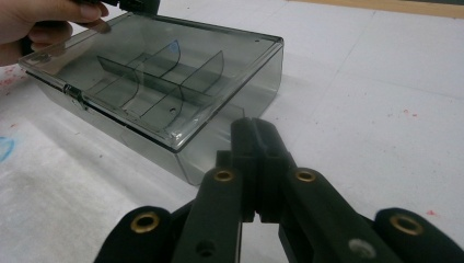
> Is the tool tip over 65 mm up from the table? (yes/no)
No
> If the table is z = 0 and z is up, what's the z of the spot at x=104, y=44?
37 mm
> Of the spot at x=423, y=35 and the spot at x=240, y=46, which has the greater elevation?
The spot at x=240, y=46
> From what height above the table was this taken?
136 mm
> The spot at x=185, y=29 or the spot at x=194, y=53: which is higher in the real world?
The spot at x=185, y=29
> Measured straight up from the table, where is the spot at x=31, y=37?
50 mm
